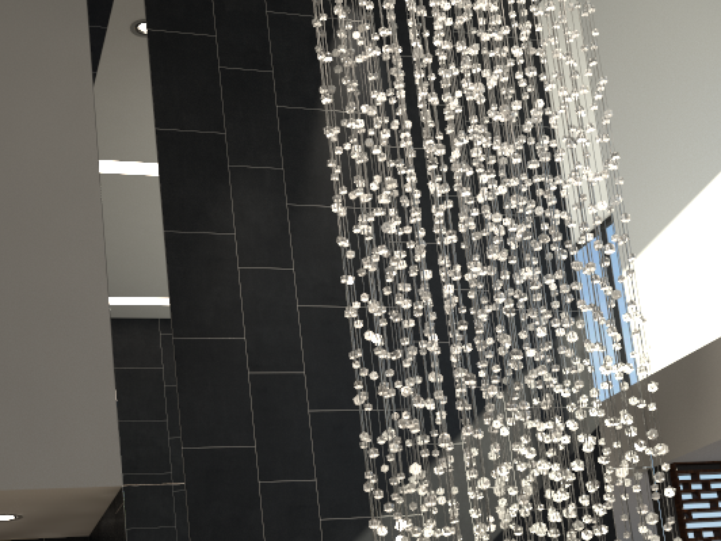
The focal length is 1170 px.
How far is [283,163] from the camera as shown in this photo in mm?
6351

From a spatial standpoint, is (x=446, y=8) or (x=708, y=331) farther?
(x=708, y=331)

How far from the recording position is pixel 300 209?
628cm

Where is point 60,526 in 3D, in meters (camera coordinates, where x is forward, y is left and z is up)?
(6.15, 1.62, -1.37)

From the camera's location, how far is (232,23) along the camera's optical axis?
259 inches

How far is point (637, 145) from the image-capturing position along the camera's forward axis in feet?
23.7

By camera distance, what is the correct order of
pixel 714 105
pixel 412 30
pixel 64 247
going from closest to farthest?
pixel 412 30 < pixel 64 247 < pixel 714 105

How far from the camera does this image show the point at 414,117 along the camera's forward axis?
6749 millimetres

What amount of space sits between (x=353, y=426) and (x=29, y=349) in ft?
5.34

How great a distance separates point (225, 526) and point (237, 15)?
9.12ft

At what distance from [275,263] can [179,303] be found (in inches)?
22.2

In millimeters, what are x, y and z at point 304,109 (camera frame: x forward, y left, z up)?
(6522, 302, 835)

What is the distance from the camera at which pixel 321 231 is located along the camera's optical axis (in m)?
6.27

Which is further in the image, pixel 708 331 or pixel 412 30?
pixel 708 331

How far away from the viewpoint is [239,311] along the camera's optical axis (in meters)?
5.94

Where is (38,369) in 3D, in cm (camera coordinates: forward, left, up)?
(547, 151, -46)

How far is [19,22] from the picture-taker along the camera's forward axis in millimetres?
6144

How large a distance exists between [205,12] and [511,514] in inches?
124

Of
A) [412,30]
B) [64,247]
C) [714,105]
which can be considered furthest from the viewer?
[714,105]

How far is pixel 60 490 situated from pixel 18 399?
46cm

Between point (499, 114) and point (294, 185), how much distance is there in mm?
1389

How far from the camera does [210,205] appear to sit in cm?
611

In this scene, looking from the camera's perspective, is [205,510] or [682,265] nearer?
[205,510]
